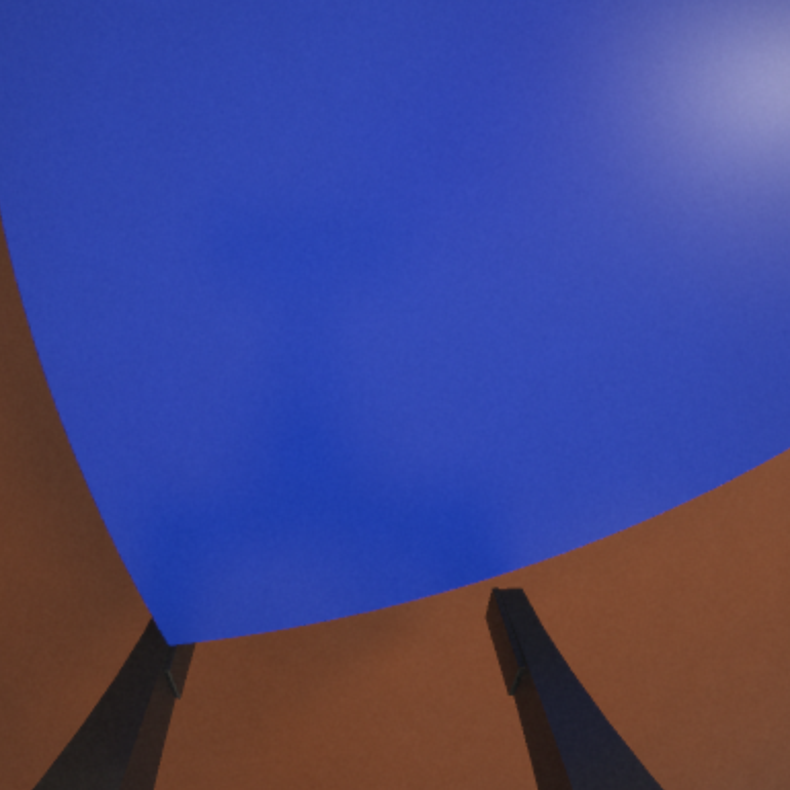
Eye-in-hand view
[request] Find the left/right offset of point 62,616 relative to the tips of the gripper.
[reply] left: 82 mm
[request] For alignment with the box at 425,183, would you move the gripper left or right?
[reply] right
